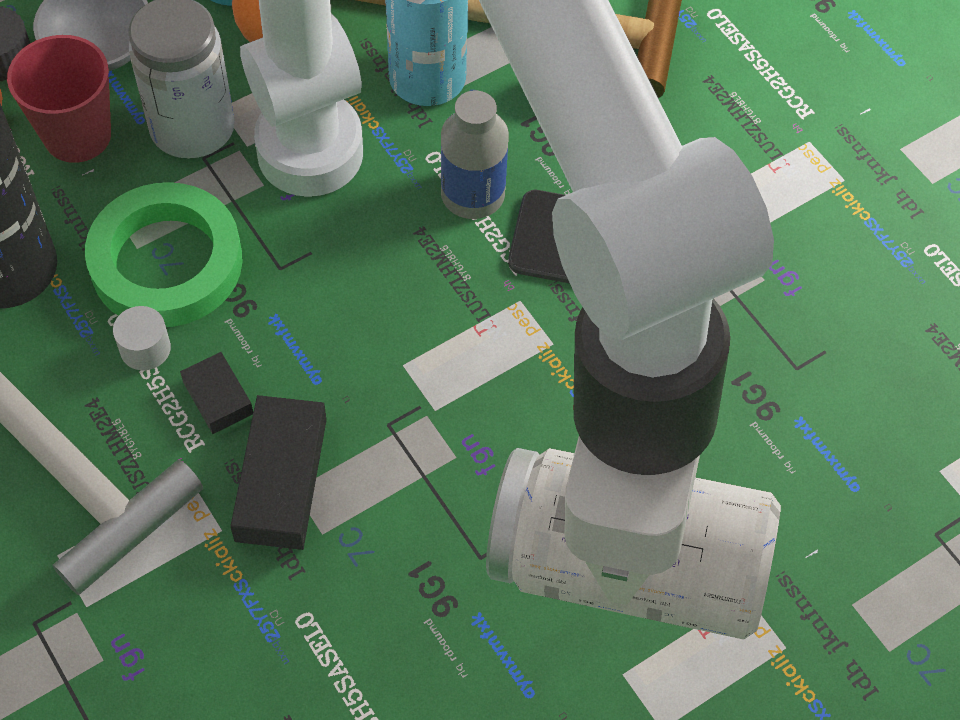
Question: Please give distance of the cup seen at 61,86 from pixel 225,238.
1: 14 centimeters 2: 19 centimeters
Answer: 2

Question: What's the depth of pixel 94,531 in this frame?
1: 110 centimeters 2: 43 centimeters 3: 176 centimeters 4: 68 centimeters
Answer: 1

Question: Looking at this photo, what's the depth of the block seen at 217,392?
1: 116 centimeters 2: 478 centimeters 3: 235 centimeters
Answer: 1

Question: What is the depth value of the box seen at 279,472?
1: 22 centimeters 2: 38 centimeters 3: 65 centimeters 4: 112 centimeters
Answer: 4

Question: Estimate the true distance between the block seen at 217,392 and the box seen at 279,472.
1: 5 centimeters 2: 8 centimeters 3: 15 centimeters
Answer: 2

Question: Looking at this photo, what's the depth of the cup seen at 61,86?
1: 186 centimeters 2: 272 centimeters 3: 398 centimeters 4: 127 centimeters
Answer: 4

